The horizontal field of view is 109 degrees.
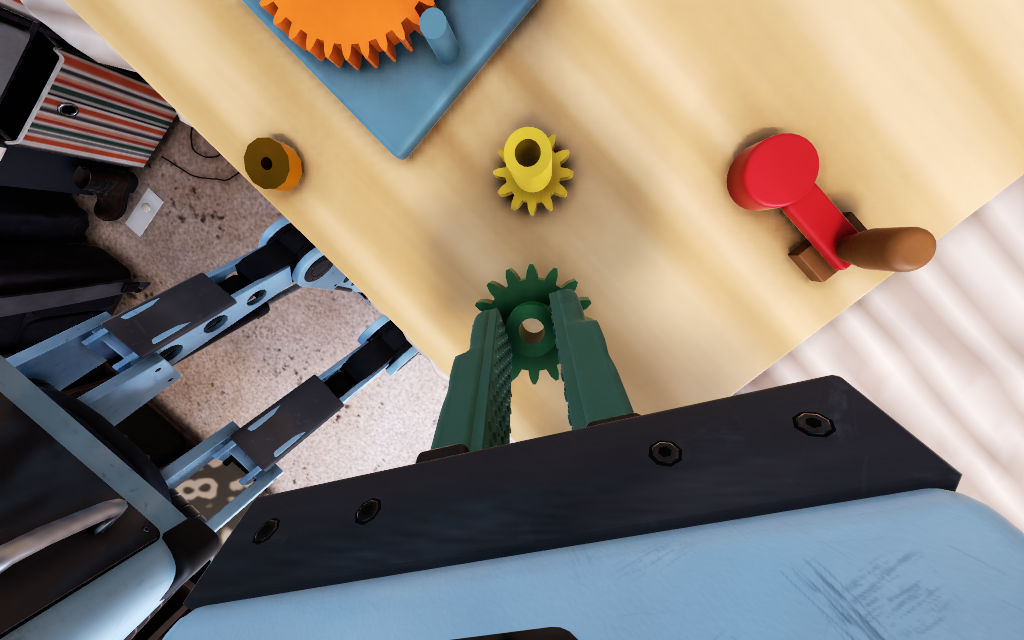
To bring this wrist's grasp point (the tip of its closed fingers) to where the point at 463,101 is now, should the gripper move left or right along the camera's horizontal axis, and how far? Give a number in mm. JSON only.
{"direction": "left", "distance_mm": 33}

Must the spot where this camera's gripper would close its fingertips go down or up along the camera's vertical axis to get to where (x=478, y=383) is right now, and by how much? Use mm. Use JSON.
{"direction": "down", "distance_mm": 18}

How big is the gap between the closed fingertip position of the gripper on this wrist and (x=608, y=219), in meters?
0.085

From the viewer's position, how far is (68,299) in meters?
0.995

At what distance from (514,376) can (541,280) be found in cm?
4.5

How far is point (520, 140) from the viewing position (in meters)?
0.148

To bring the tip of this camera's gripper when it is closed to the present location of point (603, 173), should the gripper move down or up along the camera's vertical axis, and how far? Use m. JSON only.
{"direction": "up", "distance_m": 0.078}

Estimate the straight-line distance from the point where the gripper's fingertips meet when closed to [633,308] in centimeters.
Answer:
8.2

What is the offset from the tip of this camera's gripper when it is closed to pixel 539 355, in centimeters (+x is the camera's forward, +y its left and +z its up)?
(-0.1, -0.4, -1.5)

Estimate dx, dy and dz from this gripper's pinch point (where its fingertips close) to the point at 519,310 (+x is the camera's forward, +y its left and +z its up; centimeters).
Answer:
(-0.4, 0.4, 0.4)

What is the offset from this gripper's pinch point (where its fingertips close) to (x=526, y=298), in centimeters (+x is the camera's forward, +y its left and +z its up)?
(0.4, 0.1, 0.9)

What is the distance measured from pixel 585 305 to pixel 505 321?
0.035 m

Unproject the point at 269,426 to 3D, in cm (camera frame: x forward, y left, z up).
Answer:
(49.2, 32.7, -14.3)

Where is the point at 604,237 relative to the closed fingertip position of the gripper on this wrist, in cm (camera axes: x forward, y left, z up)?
(4.8, -4.3, 4.6)

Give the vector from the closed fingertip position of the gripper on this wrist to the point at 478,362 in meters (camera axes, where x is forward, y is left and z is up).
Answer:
(-0.036, 0.018, -0.013)

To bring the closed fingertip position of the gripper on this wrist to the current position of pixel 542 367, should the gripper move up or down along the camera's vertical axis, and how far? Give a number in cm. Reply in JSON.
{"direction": "down", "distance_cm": 2.1}

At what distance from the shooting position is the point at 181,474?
1.477 ft

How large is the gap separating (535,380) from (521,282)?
4.4cm

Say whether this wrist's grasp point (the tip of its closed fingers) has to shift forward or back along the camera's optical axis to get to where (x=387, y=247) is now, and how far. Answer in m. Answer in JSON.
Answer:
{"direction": "forward", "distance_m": 0.062}

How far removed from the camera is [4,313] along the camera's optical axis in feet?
2.919
